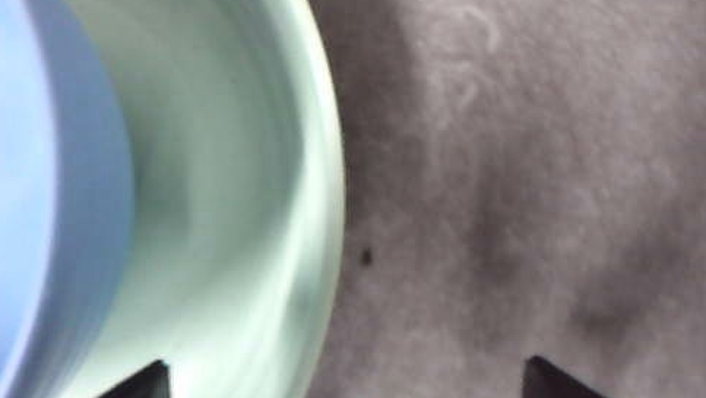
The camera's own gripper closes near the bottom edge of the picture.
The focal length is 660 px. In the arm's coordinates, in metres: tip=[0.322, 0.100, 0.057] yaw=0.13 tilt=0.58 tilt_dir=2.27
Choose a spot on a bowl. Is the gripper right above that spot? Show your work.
Bowl: pixel (0, 190)
Spot straight below the gripper: (390, 364)
Offset right in the picture ≈ -0.099 m
Offset up in the picture ≈ 0.041 m
Picture right, in the arm's axes = (cos(yaw), sin(yaw)) = (cos(0.13), sin(0.13)) = (0.992, 0.130)
Picture up, in the arm's axes = (-sin(yaw), cos(yaw)) = (-0.130, 0.992)
Move = offset right × picture right + offset up × picture up = -0.099 × (0.992, 0.130) + 0.041 × (-0.130, 0.992) = (-0.104, 0.028) m
New position = tip + move = (0.322, 0.100) + (-0.104, 0.028) = (0.218, 0.128) m
Distance to move = √((-0.104)² + 0.028²) = 0.108 m
Lined up (within 0.02 m)? 0.108 ≥ 0.02, so no
